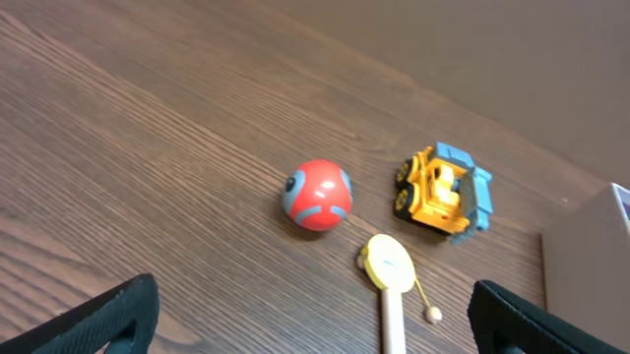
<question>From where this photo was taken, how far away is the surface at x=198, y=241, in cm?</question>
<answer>24.2cm.</answer>
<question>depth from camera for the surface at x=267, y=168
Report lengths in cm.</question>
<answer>31.6cm.</answer>
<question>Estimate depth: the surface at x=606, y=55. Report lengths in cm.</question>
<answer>45.4cm.</answer>
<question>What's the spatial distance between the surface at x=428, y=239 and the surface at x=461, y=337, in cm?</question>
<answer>9.3cm.</answer>
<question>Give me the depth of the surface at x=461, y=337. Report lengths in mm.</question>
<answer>254mm.</answer>
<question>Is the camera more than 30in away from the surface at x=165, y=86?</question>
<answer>No.</answer>
